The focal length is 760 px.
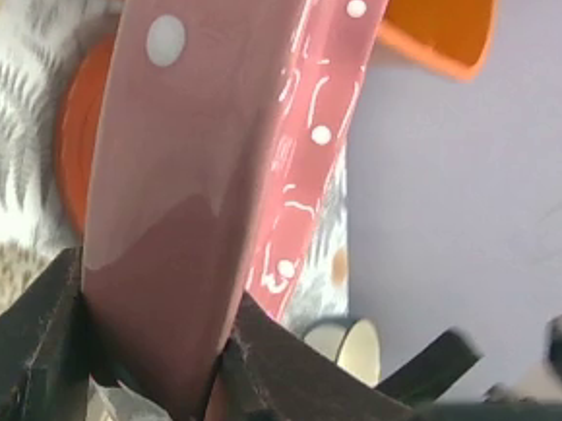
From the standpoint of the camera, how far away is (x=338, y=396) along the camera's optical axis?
81mm

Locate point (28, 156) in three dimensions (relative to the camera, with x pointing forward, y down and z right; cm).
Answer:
(41.7, -3.1, -14.4)

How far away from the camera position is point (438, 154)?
81.8 cm

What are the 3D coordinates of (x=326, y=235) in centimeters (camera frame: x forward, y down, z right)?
(79.8, 2.5, 4.3)

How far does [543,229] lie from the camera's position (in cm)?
79.1

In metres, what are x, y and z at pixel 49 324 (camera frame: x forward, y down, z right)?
(0.100, 0.015, -0.031)

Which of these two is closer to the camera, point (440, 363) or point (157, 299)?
point (157, 299)

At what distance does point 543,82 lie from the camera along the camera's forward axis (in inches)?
29.91

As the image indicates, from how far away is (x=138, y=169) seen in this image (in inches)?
4.19

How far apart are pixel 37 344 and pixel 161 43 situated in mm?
43

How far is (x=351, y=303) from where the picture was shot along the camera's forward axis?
89.9 centimetres

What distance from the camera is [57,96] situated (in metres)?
0.433

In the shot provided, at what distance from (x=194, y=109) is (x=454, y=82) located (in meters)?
0.725

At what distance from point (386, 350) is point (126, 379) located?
0.796 metres

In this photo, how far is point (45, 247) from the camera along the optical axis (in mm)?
436

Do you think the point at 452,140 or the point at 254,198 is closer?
the point at 254,198

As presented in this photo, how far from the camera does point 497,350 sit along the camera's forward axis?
0.839 metres

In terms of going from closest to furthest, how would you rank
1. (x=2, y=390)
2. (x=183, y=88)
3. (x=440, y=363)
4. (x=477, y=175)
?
(x=2, y=390) < (x=183, y=88) < (x=440, y=363) < (x=477, y=175)

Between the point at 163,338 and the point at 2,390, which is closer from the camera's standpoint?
the point at 2,390

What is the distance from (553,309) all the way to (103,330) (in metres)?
0.748

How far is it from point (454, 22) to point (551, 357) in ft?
1.045

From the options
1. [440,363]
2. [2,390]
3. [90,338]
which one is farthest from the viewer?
[440,363]

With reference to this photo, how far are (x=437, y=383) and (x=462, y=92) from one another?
0.438m
